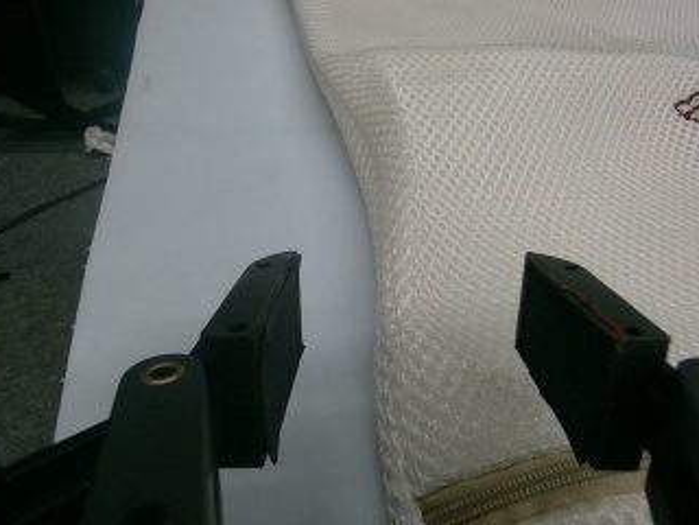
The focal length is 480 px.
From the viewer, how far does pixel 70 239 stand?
40.28 inches

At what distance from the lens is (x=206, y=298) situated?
0.15m

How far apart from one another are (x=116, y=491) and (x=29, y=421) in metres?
0.93

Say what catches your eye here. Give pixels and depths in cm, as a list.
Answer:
- zipper (492, 493): 11.1 cm

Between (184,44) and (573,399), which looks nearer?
(573,399)

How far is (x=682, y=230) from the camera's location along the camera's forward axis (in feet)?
0.58

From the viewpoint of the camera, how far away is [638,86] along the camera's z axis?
0.22 meters

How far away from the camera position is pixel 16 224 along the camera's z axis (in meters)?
1.02

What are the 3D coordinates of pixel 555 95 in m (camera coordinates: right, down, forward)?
(0.098, -0.079, 0.221)

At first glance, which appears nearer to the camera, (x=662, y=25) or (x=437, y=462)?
(x=437, y=462)

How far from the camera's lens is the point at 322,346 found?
0.459ft

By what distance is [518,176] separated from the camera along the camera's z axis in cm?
19.0

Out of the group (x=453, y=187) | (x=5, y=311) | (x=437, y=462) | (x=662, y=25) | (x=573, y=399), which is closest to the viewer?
(x=573, y=399)

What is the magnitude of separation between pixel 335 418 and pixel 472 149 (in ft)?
0.41

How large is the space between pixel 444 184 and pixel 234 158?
0.271 feet

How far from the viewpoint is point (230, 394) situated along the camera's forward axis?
74mm

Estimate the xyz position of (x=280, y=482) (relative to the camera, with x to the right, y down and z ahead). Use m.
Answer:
(-0.017, 0.054, 0.117)

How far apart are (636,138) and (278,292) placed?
0.653 ft
